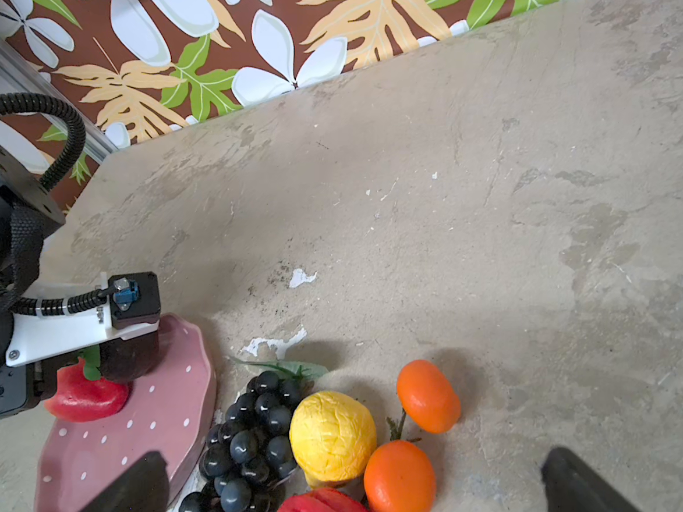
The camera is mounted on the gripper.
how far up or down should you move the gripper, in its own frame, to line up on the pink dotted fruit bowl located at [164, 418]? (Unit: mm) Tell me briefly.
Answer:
You'd move 196 mm down.
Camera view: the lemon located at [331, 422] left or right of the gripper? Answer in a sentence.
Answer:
To bring the tool in line with the lemon located at [331, 422], nudge it left.
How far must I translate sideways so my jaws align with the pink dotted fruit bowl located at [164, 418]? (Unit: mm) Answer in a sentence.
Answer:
The off-center distance of the pink dotted fruit bowl located at [164, 418] from the gripper centerline is 170 mm to the left.
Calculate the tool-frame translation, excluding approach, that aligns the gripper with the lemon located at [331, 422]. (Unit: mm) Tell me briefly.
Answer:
Shift 13 mm to the left and 111 mm down.
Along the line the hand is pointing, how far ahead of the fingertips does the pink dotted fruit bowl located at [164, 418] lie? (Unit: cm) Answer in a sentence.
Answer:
Measured along the approach axis, the fingertips are short of the pink dotted fruit bowl located at [164, 418] by 19.0 cm.
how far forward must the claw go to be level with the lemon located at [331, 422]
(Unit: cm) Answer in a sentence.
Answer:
The approach-axis offset between the TCP and the lemon located at [331, 422] is 11.2 cm.
